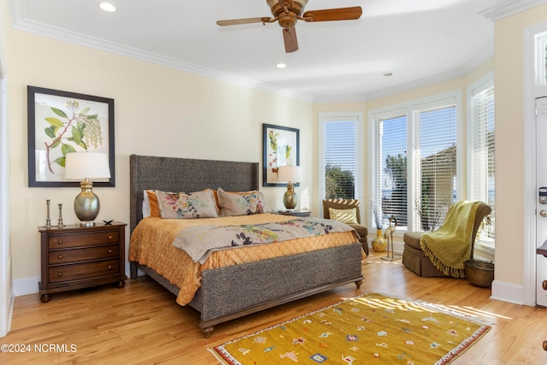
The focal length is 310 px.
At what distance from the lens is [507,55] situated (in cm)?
313

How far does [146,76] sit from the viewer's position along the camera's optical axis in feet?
13.5

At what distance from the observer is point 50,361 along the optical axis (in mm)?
2049

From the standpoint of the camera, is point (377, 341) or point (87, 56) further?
point (87, 56)

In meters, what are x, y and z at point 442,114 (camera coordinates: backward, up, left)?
(-5.02, 1.08, -2.70)

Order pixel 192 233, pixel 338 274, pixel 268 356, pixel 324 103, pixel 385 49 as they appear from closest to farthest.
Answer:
pixel 268 356, pixel 192 233, pixel 338 274, pixel 385 49, pixel 324 103

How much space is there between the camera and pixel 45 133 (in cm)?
341

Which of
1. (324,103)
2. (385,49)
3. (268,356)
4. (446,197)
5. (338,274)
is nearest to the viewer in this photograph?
(268,356)

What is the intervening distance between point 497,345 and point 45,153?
448 cm

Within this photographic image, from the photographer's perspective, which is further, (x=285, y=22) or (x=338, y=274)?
(x=338, y=274)

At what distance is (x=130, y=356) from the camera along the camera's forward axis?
6.89ft

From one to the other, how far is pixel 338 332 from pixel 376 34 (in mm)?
3143

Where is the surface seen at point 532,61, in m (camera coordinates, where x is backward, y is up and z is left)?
(-2.96, 1.14, -2.44)

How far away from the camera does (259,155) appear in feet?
17.4

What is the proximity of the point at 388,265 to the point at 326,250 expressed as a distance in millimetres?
1875

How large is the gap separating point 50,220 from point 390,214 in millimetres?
5086

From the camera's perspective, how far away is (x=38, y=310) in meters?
2.86

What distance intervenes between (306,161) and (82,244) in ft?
13.0

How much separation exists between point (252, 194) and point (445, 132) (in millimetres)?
3190

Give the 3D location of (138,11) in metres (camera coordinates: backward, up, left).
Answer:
(-3.11, 1.69, 1.33)

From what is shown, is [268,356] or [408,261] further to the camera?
[408,261]

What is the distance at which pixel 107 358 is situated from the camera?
6.81 ft

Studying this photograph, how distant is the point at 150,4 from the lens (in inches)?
118
